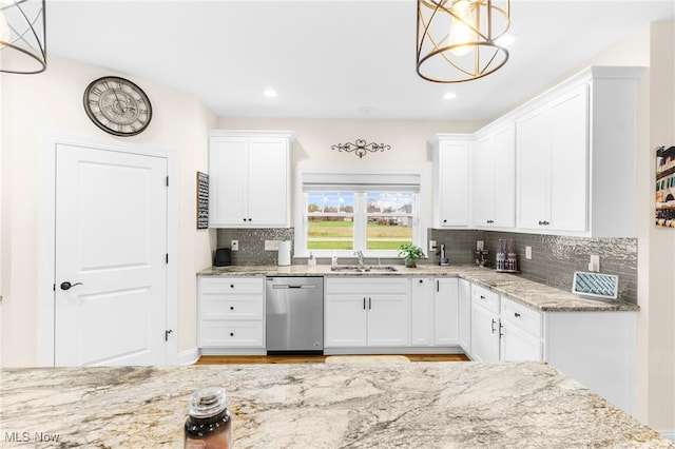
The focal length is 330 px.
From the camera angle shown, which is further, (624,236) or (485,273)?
(485,273)

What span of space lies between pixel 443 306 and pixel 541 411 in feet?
9.25

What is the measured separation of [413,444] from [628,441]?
1.70 feet

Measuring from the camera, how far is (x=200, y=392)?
661mm

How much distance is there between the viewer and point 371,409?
946 millimetres

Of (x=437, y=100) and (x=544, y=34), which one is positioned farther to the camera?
(x=437, y=100)

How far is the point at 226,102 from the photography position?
12.0 ft

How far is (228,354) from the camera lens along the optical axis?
12.0 ft

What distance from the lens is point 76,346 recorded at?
2754mm

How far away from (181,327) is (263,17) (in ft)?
9.52

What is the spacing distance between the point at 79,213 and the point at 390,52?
9.25 feet

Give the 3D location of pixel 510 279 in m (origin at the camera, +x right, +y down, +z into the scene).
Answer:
(1.68, 0.54, 3.24)

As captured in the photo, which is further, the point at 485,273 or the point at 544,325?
the point at 485,273

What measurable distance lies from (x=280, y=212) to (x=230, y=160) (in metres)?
0.82

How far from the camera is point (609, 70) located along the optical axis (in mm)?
2197

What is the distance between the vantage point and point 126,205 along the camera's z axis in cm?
300

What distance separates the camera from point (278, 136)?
12.7 ft

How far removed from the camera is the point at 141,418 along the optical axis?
0.90 m

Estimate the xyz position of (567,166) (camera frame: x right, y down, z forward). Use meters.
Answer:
(1.69, -0.43, 2.46)

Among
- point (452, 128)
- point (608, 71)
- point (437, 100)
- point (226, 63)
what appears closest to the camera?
point (608, 71)

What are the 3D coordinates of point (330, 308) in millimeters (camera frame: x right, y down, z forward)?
(-74, 906, 3615)

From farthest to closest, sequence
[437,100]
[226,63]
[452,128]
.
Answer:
[452,128] > [437,100] > [226,63]

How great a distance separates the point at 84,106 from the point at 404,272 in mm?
3355
